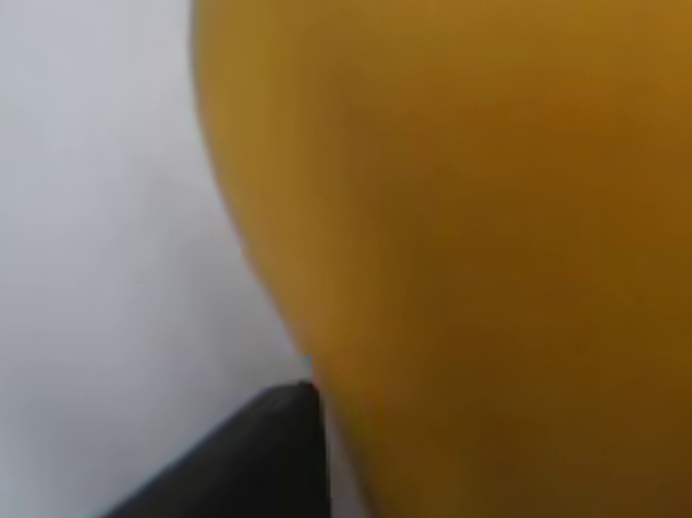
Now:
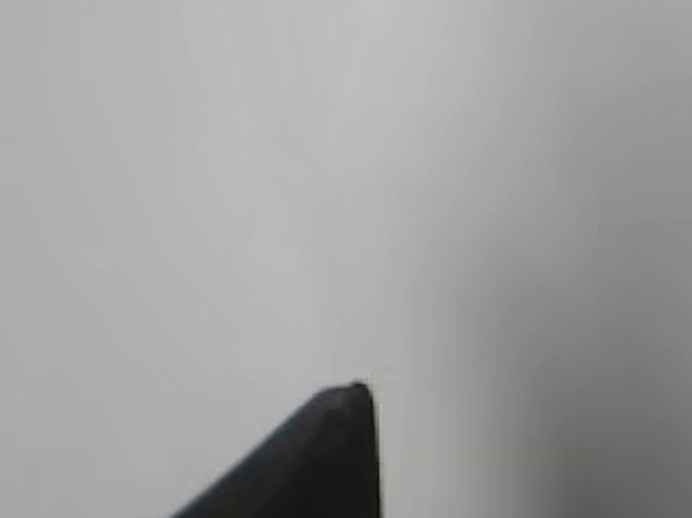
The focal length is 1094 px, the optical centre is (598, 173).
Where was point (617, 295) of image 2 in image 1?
out of view
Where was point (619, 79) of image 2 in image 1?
out of view
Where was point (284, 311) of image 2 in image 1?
out of view
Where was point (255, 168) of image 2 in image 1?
out of view
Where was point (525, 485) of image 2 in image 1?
out of view
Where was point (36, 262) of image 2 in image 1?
out of view
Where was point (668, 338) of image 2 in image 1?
out of view
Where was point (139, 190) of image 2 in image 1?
out of view
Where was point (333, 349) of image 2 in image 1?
out of view
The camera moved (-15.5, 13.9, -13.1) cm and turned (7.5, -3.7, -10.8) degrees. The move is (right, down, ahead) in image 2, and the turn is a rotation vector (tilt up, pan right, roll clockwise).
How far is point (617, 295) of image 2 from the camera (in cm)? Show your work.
Same point in image 1: out of view, so can't triangulate
Depth ~ 26.6 cm
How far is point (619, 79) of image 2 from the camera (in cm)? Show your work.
Same point in image 1: out of view, so can't triangulate
Depth ~ 26.4 cm
